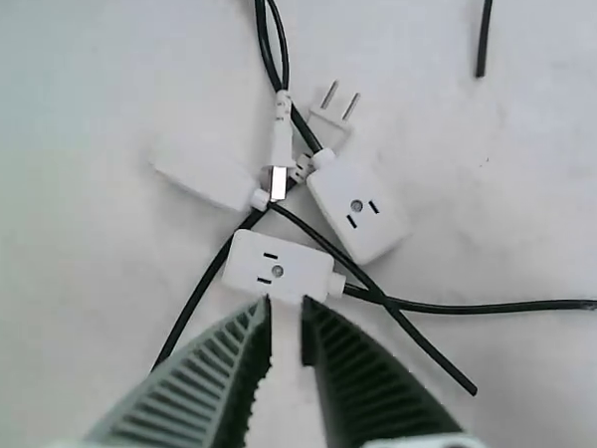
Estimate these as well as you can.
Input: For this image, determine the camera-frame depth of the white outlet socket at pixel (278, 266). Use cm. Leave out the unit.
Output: 20.0
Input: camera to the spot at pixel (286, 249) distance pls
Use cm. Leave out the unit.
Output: 19.8
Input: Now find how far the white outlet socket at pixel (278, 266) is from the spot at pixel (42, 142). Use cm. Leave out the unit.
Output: 12.5
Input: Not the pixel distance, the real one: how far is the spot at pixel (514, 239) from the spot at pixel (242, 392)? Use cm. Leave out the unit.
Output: 15.2
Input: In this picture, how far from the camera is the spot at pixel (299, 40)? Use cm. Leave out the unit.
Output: 19.9
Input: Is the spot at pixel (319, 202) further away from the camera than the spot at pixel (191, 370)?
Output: Yes.
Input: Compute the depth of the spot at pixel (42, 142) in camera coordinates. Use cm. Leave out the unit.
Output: 21.0
